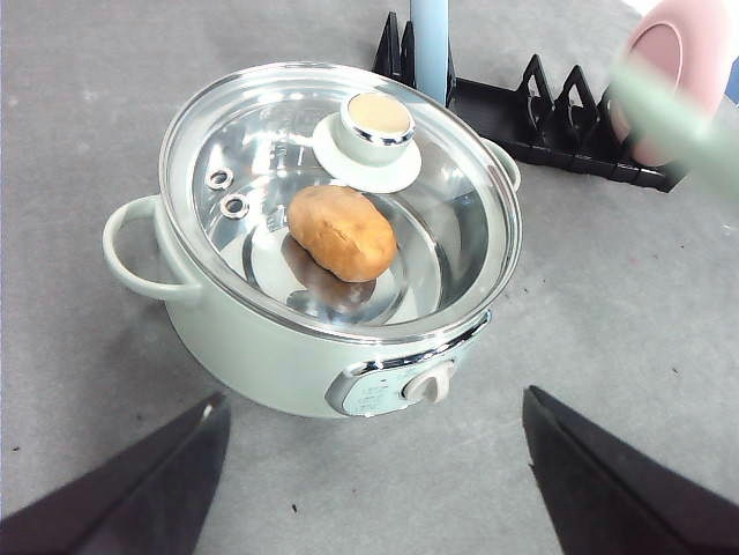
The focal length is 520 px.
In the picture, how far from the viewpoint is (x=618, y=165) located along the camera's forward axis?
0.67m

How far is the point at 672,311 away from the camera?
1.881 feet

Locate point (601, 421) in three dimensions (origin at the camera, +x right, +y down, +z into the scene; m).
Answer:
(0.192, 0.128, 0.467)

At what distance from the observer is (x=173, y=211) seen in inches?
11.78

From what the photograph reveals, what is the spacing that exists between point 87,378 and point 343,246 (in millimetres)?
203

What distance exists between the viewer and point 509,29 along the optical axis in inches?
33.23

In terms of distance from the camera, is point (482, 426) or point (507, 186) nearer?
point (507, 186)

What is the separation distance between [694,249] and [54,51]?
2.488ft

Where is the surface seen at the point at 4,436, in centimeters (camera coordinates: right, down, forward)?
(-24.5, 10.3, 33.7)

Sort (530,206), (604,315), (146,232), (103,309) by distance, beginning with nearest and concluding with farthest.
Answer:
(103,309) < (146,232) < (604,315) < (530,206)

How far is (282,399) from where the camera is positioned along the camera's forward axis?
34.8cm

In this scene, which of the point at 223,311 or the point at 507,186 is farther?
the point at 507,186

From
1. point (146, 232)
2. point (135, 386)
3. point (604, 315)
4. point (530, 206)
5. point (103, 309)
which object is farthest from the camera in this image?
point (530, 206)

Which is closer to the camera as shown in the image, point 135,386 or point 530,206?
point 135,386

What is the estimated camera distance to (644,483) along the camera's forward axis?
83 mm

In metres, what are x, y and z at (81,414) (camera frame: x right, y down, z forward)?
(-0.205, 0.094, 0.358)

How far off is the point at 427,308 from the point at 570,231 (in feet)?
0.85

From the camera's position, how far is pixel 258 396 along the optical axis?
35.7cm

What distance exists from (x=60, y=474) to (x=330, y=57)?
545 millimetres

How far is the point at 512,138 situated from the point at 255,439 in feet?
1.57

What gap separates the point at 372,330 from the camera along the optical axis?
0.29 meters

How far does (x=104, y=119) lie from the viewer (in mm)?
513

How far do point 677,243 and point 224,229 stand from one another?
1.771 ft
